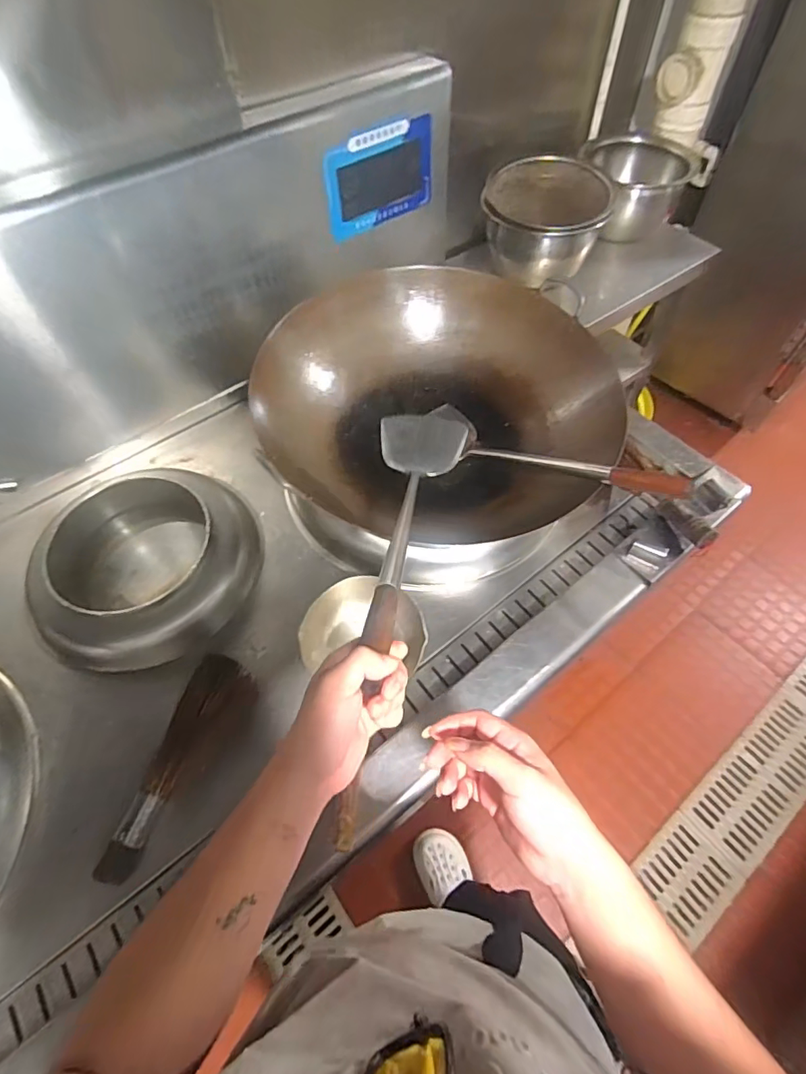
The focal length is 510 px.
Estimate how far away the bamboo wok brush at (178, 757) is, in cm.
71.0
